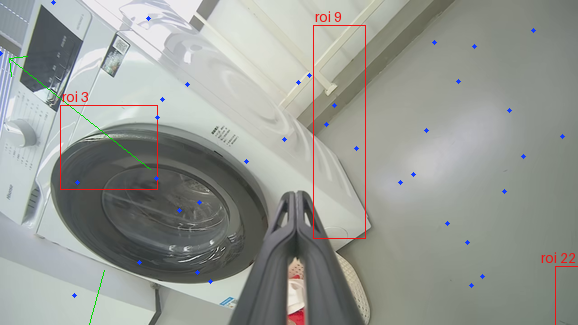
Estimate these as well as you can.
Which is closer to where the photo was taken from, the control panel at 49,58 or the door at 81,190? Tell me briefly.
The control panel, I think.
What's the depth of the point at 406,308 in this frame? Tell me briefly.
Looks like 430 millimeters.
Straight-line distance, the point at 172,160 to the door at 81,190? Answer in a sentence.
I get 226 millimeters.
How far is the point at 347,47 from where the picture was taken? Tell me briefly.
About 1236 millimeters.
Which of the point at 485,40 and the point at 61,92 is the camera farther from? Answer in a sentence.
That would be the point at 485,40.
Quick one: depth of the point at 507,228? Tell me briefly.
Maybe 375 millimeters.
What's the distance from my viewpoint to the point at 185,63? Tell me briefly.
436 millimeters from the camera.
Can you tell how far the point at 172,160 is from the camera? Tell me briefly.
Roughly 426 millimeters from the viewpoint.
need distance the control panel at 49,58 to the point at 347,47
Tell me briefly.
Estimated: 1240 millimeters.
